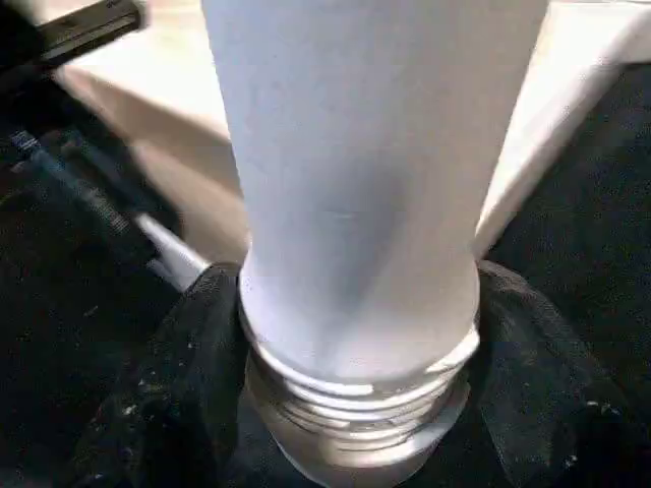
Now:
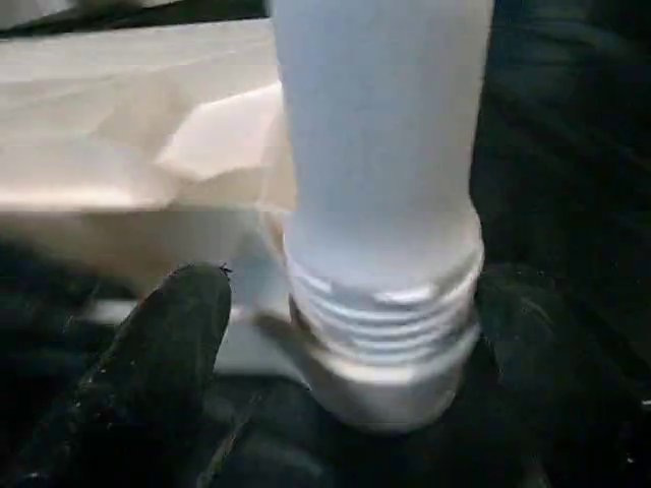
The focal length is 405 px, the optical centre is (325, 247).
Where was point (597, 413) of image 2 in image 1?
on the gripper
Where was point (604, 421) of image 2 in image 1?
on the gripper
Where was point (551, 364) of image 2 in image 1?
on the gripper
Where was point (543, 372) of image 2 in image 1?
on the gripper
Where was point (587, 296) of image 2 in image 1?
out of view
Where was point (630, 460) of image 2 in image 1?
on the gripper
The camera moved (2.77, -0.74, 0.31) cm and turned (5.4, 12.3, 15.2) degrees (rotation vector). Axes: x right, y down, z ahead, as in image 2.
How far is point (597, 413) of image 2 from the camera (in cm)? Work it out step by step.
Match in image 1: it moves with the camera, so can't triangulate
Depth by eye: about 6.1 cm
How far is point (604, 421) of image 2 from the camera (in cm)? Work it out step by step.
Match in image 1: it moves with the camera, so can't triangulate
Depth by eye: about 6.0 cm
